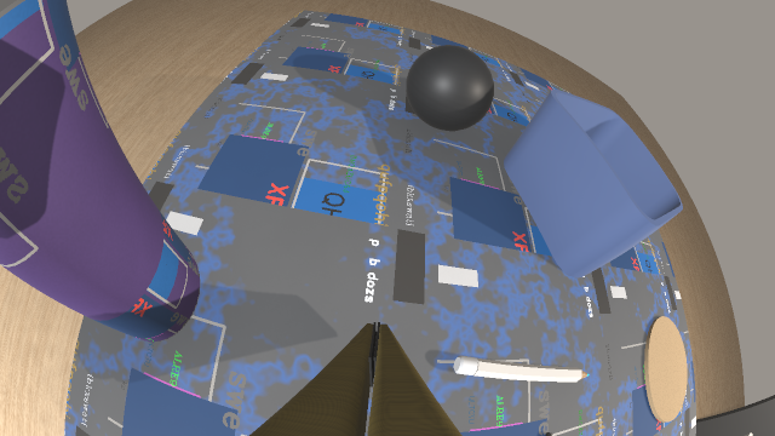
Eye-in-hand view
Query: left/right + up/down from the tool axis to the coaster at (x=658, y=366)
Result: 22.9 centimetres to the right, 8.0 centimetres down
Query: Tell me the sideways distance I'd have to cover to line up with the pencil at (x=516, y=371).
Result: 6.7 centimetres to the right
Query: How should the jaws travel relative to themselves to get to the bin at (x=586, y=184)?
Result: 12.2 centimetres to the right, 5.9 centimetres up, 4.9 centimetres forward
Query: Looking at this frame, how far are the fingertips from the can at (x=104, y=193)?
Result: 10.5 centimetres
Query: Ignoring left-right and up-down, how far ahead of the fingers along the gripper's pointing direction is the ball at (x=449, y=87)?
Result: 8.4 centimetres
